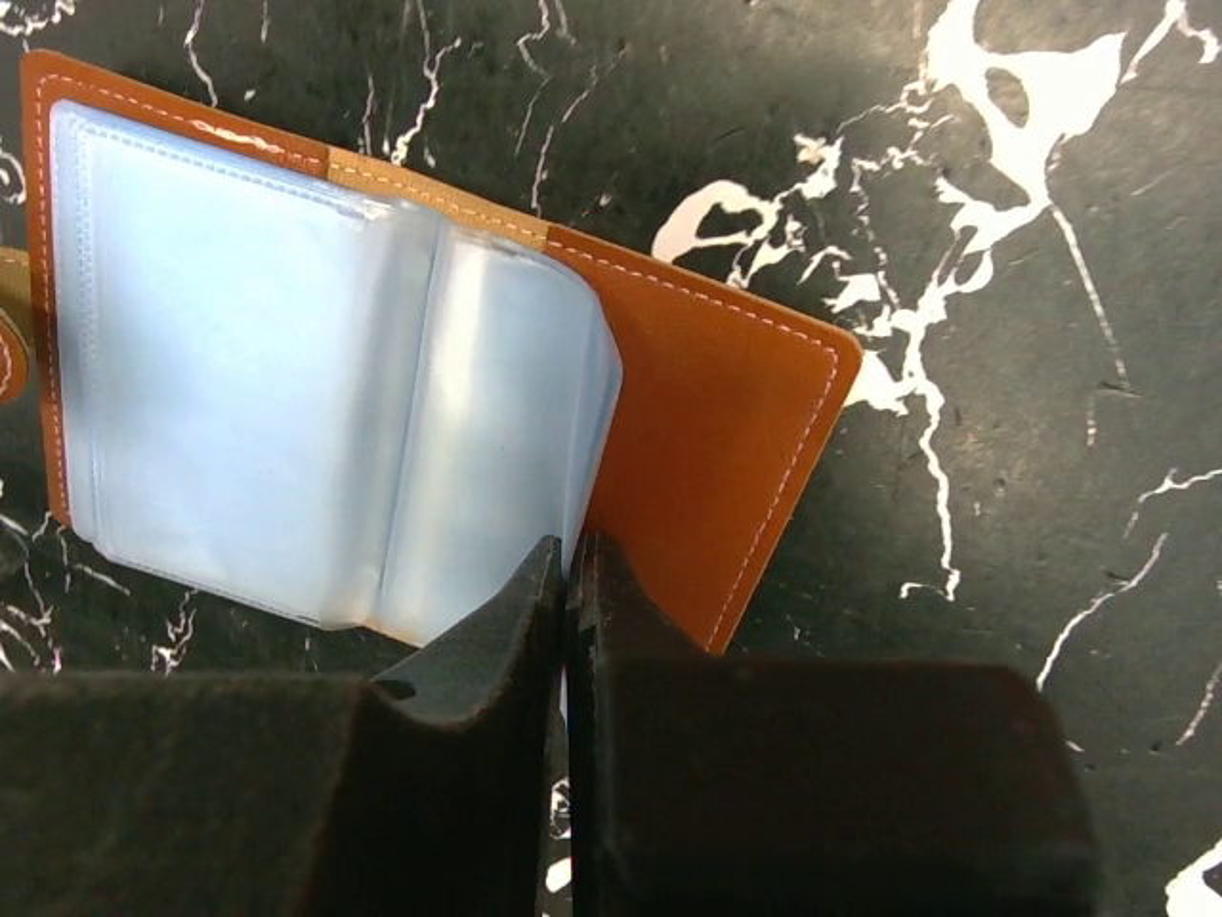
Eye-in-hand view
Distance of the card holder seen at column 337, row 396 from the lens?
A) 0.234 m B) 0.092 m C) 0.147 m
C
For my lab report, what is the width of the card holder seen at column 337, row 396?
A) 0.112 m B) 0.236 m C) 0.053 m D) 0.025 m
A
